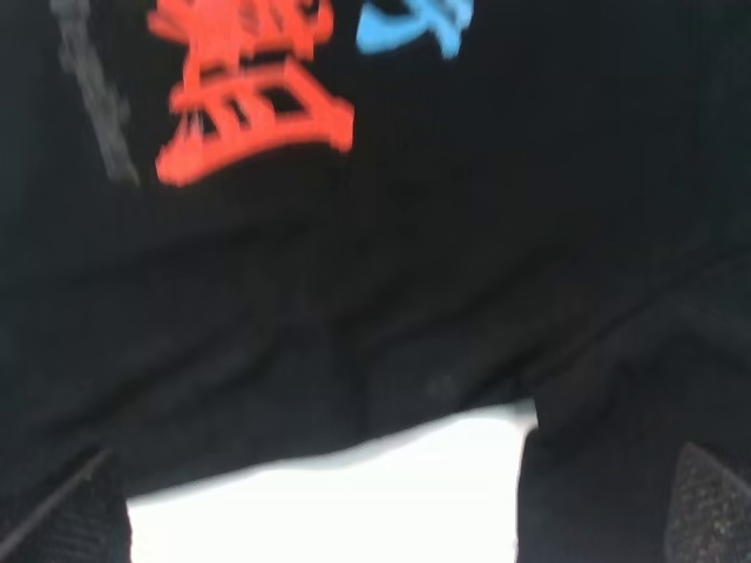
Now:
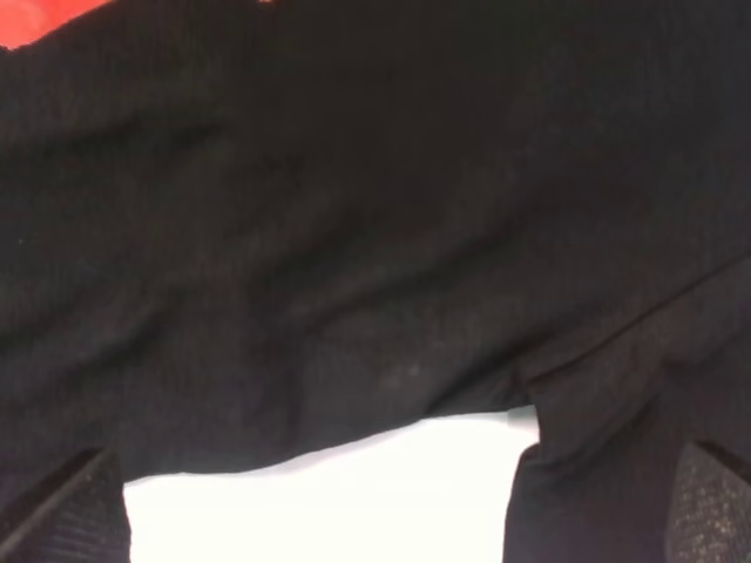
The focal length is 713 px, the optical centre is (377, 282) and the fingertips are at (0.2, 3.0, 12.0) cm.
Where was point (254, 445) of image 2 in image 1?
[334, 436]
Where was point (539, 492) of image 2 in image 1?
[540, 465]
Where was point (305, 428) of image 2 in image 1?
[370, 423]
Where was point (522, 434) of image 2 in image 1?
[526, 419]
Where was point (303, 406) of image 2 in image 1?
[368, 405]
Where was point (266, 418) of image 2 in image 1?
[343, 417]
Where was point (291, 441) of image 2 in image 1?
[361, 432]
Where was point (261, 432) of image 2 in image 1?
[339, 426]
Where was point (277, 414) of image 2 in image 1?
[350, 414]
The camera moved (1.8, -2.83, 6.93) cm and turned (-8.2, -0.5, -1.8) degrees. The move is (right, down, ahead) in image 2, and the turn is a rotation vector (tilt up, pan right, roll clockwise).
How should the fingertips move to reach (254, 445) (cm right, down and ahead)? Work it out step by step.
In image 1: (334, 436)
Lens distortion: small
Without the rotation = (334, 436) rotated by (8.2, 0.5, 1.8) degrees = (338, 330)
Disparity in y = 330 − 445 = -115 px
Pixels from centre = 330 − 282 = 48 px
Depth = (focal length × move down − pixels from centre × move ahead) / disparity = (713 × (-2.83) − 48 × 6.93) / (-115) = (-2017.79 − 332.64) / (-115) = -2350.43 / (-115) = 20.4 cm
Right of the camera = (x − centre x) × depth / focal length = (254 − 377) × 20.4 / 713 = -3.5 cm
Down from the camera = (y − centre y) × depth / focal length = (445 − 282) × 20.4 / 713 = 4.7 cm
Offset = (right, down, depth) − fingertips = (-3.5, 4.7, 20.4) − (0.2, 3.0, 12.0) = (-3.7, 1.7, 8.4) cm
Between the fingers? no
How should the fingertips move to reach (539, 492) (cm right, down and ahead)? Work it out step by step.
In image 1: (540, 465)
Lens distortion: small
Without the rotation = (540, 465) rotated by (8.2, 0.5, 1.8) degrees = (538, 365)
Disparity in y = 365 − 492 = -127 px
Pixels from centre = 365 − 282 = 83 px
Depth = (focal length × move down − pixels from centre × move ahead) / disparity = (713 × (-2.83) − 83 × 6.93) / (-127) = (-2017.79 − 575.19) / (-127) = -2592.98 / (-127) = 20.4 cm
Right of the camera = (x − centre x) × depth / focal length = (539 − 377) × 20.4 / 713 = 4.6 cm
Down from the camera = (y − centre y) × depth / focal length = (492 − 282) × 20.4 / 713 = 6.0 cm
Offset = (right, down, depth) − fingertips = (4.6, 6.0, 20.4) − (0.2, 3.0, 12.0) = (4.4, 3.0, 8.4) cm
Between the fingers? no
